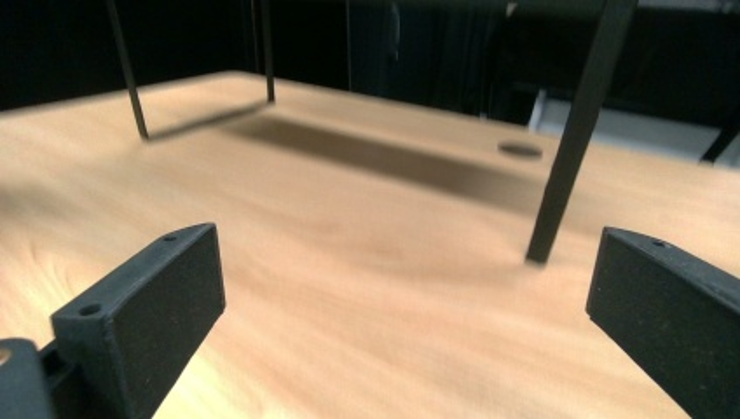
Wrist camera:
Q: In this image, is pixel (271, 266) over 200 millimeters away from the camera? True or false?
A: true
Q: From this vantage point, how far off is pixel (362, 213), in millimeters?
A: Its depth is about 358 millimeters.
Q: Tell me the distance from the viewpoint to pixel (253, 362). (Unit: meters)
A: Looks like 0.212 meters.
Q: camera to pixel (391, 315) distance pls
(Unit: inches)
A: That's 9.8 inches.
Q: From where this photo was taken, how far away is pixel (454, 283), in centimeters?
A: That's 28.0 centimeters.
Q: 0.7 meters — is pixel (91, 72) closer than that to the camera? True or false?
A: false
